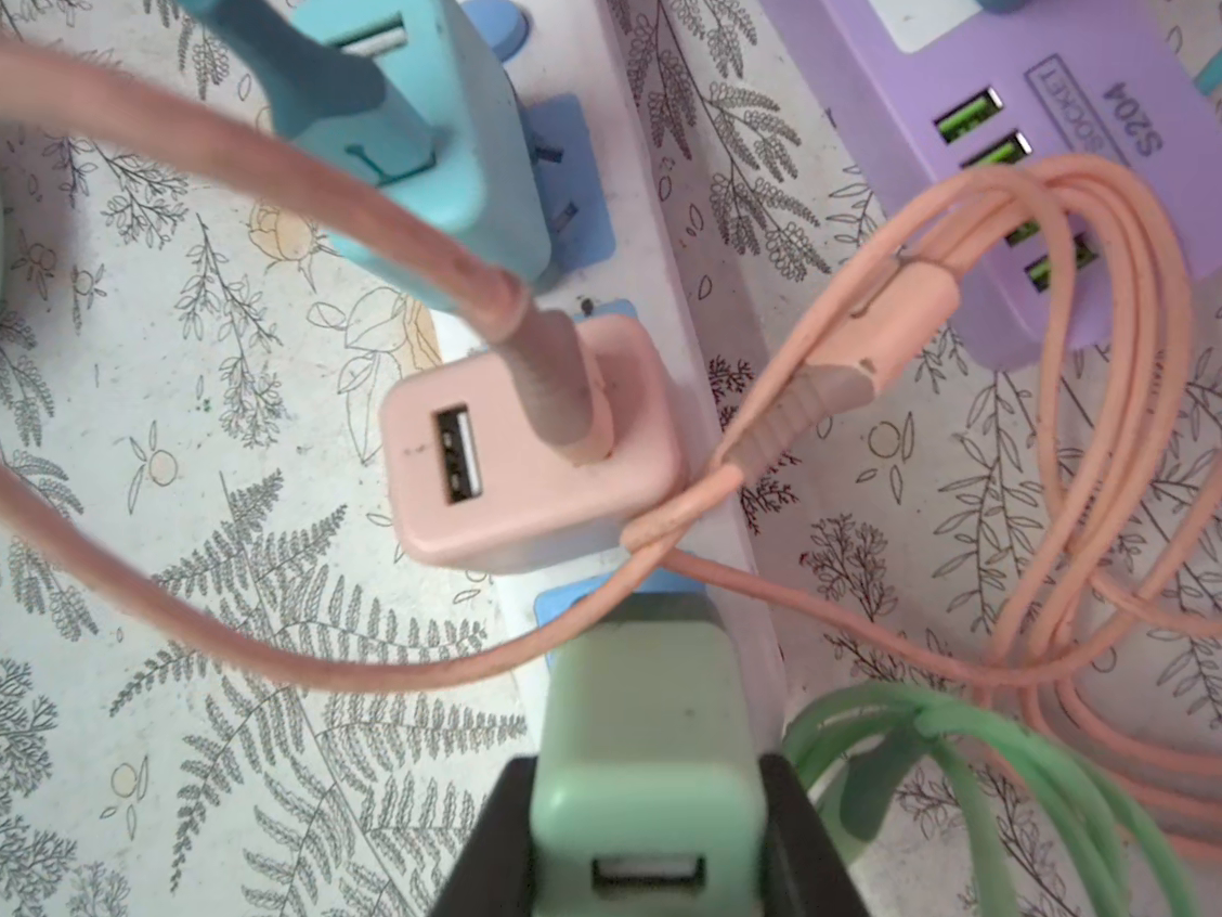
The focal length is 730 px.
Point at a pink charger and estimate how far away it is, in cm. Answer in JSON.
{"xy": [521, 477], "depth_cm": 9.8}
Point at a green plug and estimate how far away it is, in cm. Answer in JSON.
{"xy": [640, 770], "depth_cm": 7.8}
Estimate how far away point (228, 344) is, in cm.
18.8
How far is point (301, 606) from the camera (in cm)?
18.1
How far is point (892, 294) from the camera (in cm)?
10.1
